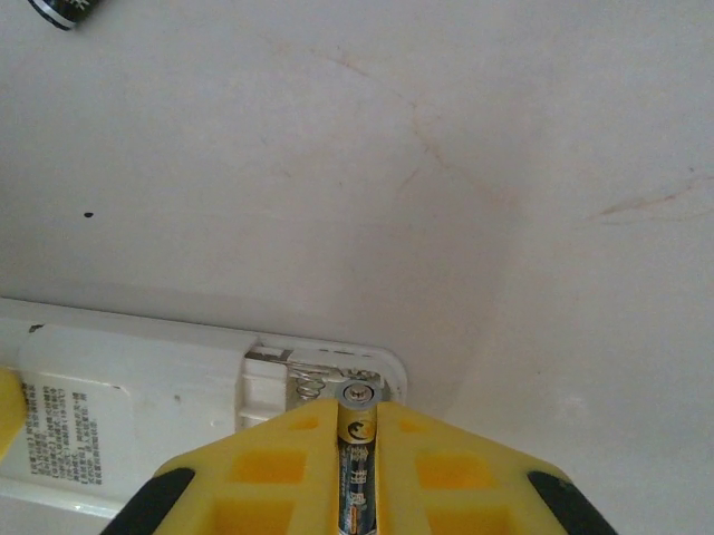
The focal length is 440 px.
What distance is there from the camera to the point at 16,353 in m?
0.10

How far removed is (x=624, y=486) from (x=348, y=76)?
109 mm

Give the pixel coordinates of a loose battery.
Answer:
[65,9]

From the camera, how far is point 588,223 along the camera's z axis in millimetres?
88

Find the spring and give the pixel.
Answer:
(307, 387)

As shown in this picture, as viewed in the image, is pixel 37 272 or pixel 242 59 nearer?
pixel 242 59

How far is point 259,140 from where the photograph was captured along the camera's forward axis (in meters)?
0.10

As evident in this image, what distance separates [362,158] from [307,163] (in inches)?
0.49

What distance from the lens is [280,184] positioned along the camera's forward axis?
0.328 feet

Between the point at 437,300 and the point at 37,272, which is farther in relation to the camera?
the point at 37,272

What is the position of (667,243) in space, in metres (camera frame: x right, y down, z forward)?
(0.062, -0.005, 0.086)

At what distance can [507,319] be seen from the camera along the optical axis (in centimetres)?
9.5

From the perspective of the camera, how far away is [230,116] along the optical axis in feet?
0.33

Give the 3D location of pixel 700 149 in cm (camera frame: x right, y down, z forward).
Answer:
(6.5, -2.2, 8.2)

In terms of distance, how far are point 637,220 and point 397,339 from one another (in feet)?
0.18

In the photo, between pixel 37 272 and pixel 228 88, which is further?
pixel 37 272

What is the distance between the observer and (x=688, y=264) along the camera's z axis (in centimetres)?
8.6

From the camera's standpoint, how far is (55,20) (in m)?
0.10
